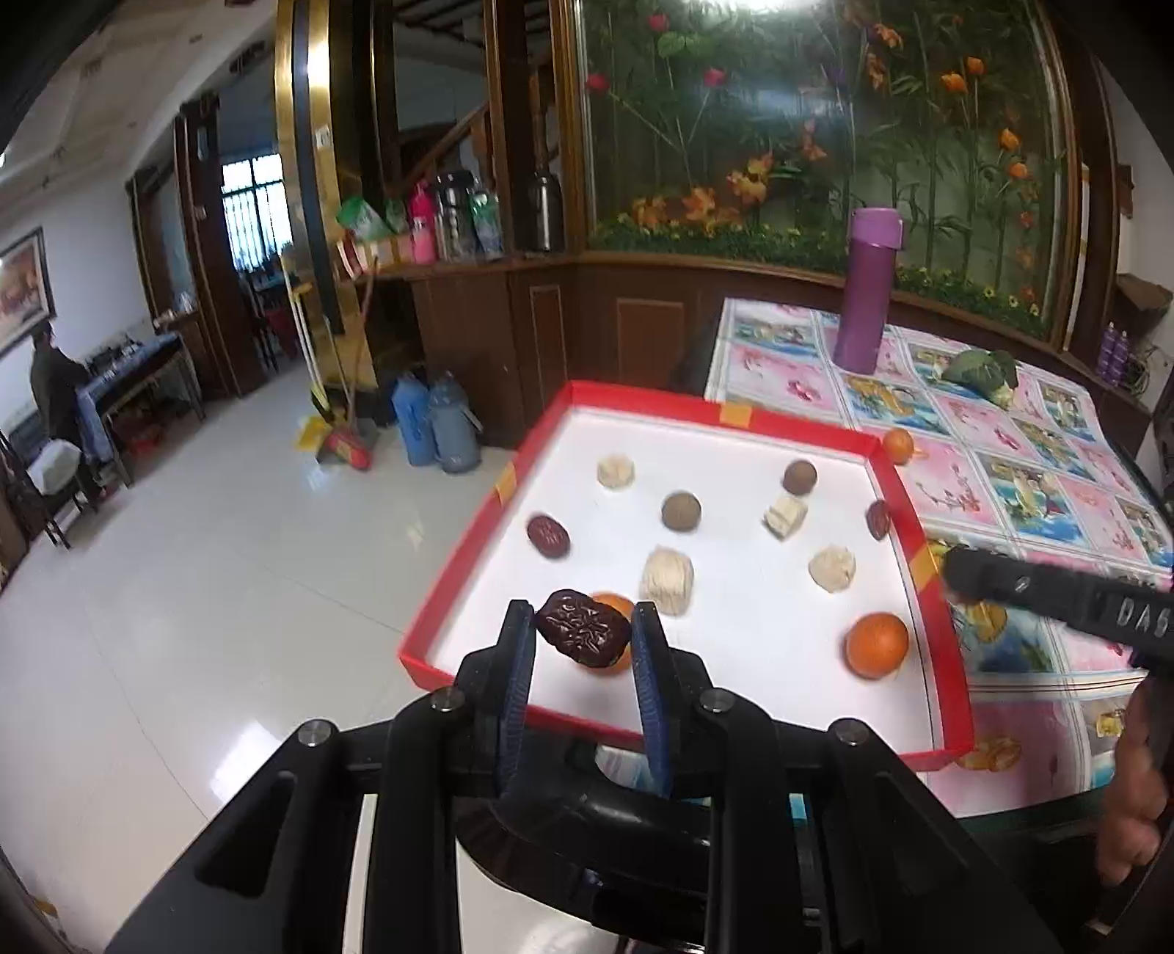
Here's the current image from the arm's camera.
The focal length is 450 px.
Of the orange at x=878, y=641 and the tall purple flask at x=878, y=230, the smaller one in real life is the orange.
The orange at x=878, y=641 is the target; the vertical direction the tall purple flask needs to travel in the image is down.
The horizontal direction the dark wrinkled dried fruit at x=577, y=624 must move in the image to reach the orange at x=878, y=641 is right.
For the dark wrinkled dried fruit at x=577, y=624 versus the tall purple flask in the camera frame, the vertical direction is down.
For the dark wrinkled dried fruit at x=577, y=624 to get to the tall purple flask, it must be dragged across the image to the right.
